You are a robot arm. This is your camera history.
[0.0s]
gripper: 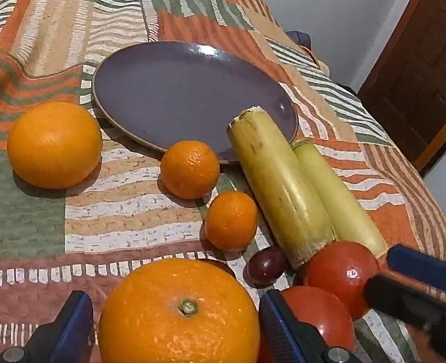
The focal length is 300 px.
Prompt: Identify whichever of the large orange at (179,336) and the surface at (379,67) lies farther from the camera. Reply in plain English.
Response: Given the large orange at (179,336) and the surface at (379,67), the farther one from the lens is the surface at (379,67).

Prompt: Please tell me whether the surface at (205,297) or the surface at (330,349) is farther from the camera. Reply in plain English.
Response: Comparing the surface at (330,349) and the surface at (205,297), the more distant object is the surface at (205,297).

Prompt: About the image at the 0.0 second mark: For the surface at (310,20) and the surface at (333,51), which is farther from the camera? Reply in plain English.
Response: Of the two, the surface at (310,20) and the surface at (333,51), the farther is the surface at (333,51).

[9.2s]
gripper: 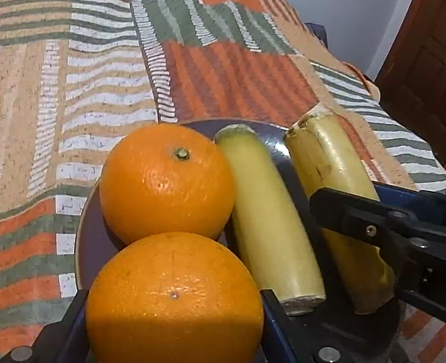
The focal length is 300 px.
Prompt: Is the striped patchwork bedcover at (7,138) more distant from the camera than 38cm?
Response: No.

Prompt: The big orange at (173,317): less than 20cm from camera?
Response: Yes.

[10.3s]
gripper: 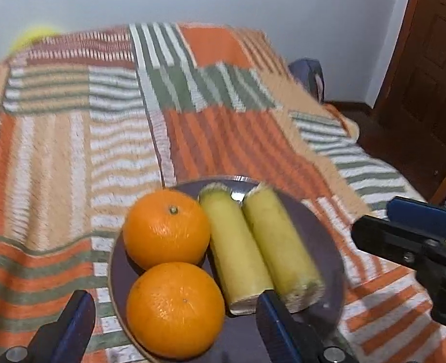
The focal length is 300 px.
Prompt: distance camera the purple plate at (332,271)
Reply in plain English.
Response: The distance between the lens and the purple plate at (332,271) is 23.4cm.

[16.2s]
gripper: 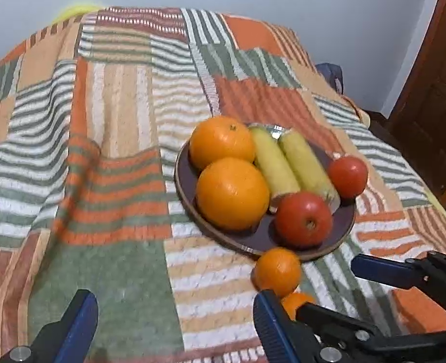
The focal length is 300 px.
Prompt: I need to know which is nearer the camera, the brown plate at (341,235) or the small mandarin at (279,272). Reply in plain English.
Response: Comparing how far the brown plate at (341,235) and the small mandarin at (279,272) are from the camera, the nearer is the small mandarin.

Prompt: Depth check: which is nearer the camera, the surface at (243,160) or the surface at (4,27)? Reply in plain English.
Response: Weighing the surface at (243,160) against the surface at (4,27) for camera distance, the nearer is the surface at (243,160).

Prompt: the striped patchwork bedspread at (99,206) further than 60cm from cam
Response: No.

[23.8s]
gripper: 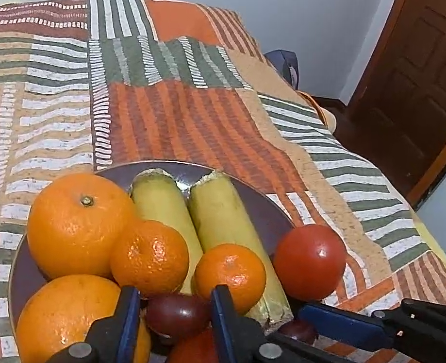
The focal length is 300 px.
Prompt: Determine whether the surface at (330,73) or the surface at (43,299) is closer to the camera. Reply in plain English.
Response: From the camera's viewpoint, the closer of the surface at (330,73) and the surface at (43,299) is the surface at (43,299).

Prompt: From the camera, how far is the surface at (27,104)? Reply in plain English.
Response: The distance from the camera to the surface at (27,104) is 25.3cm.

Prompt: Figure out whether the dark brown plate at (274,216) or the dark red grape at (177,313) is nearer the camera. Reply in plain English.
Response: Between the dark red grape at (177,313) and the dark brown plate at (274,216), the one closer to the camera is the dark red grape.

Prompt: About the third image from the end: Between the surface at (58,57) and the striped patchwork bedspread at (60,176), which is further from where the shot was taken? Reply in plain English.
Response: Measured from the camera, the farther of the striped patchwork bedspread at (60,176) and the surface at (58,57) is the surface at (58,57).

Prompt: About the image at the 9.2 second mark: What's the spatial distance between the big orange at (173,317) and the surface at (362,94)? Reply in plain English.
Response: The segment joining the big orange at (173,317) and the surface at (362,94) has a length of 42.7cm.

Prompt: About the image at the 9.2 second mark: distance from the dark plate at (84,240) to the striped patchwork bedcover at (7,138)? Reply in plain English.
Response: Going straight from the dark plate at (84,240) to the striped patchwork bedcover at (7,138) covers 12.5cm.

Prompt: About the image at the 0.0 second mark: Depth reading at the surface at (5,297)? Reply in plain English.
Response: By my estimate, the surface at (5,297) is 10.9cm from the camera.

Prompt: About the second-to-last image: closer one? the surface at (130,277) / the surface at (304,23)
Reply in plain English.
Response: The surface at (130,277) and the surface at (304,23) differ in depth, and the closer of them is the surface at (130,277).

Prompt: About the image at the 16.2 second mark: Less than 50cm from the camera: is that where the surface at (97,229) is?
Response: Yes.

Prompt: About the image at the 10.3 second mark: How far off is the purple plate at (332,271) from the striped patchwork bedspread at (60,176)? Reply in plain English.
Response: Measured in 3D, the distance from the striped patchwork bedspread at (60,176) to the purple plate at (332,271) is 28.6cm.

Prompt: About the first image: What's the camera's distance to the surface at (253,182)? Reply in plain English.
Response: The picture puts the surface at (253,182) at a depth of 19.0cm.

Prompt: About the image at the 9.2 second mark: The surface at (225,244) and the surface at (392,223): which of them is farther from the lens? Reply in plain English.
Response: Of the two, the surface at (225,244) and the surface at (392,223), the farther is the surface at (225,244).

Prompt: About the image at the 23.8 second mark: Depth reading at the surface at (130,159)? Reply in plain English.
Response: In camera coordinates, the surface at (130,159) has a depth of 24.2cm.

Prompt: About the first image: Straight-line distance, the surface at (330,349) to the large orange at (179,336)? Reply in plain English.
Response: The Euclidean distance from the surface at (330,349) to the large orange at (179,336) measures 4.7cm.

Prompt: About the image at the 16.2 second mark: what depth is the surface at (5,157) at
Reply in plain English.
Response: The distance from the camera to the surface at (5,157) is 26.1cm.

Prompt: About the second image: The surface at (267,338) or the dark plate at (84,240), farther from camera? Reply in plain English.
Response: From the camera's viewpoint, the farther of the surface at (267,338) and the dark plate at (84,240) is the dark plate at (84,240).

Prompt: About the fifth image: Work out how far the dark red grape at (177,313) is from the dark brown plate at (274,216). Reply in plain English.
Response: The vector from the dark red grape at (177,313) to the dark brown plate at (274,216) has a length of 12.0cm.

